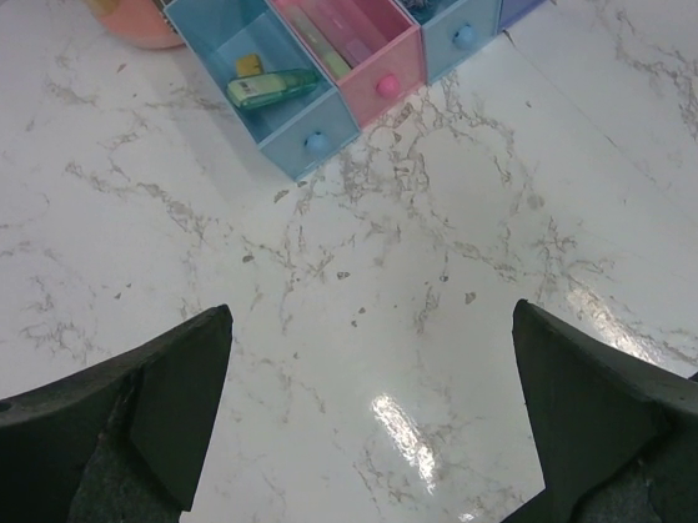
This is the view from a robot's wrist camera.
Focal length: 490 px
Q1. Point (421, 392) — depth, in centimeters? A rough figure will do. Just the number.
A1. 37

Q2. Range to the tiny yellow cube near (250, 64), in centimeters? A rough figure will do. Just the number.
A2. 45

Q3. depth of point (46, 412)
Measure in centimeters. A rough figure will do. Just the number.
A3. 8

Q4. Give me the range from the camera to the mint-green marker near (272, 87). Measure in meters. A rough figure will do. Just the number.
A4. 0.40

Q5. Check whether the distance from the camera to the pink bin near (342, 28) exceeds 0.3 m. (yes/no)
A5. yes

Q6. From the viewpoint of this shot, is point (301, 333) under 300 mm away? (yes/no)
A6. no

